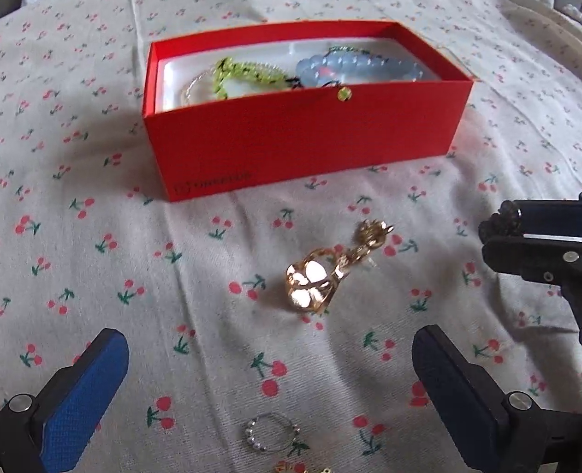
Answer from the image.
what depth is point (73,230) at
Answer in a sentence.

It's roughly 6.0 inches from the lens.

distance point (493,161) and point (235,457)
Tell me briefly.

Just about 8.9 inches.

Need to know the nearer one: point (144,321) or point (161,6). Answer in a sentence.

Point (144,321) is nearer.

Check which of point (238,387) and point (493,161) is farther from the camera. Tell me briefly.

Probably point (493,161).

Compare the depth of point (235,457) and point (259,114). Which is farther? Tell me briefly.

Point (259,114).

